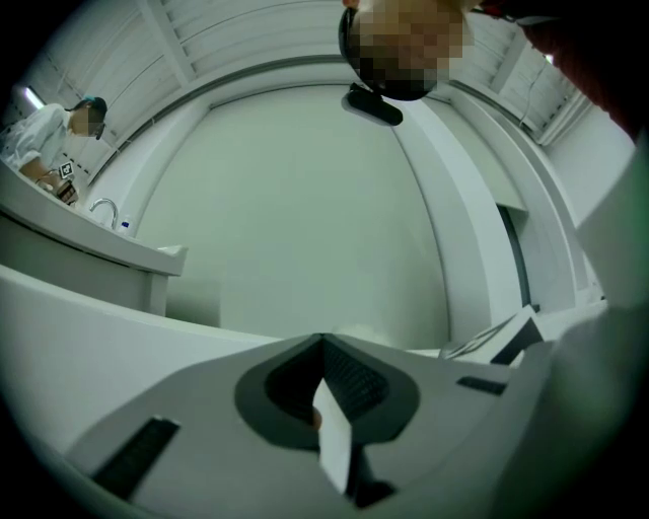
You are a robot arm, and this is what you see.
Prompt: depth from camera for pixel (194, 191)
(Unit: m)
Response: 0.592 m

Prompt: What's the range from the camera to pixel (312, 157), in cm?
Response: 62.5 cm

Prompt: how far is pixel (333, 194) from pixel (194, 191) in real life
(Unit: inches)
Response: 27.3 in

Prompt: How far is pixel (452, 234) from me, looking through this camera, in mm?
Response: 438 mm

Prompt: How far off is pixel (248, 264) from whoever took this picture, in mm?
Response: 478 mm

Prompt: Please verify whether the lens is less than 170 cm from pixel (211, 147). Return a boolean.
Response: True

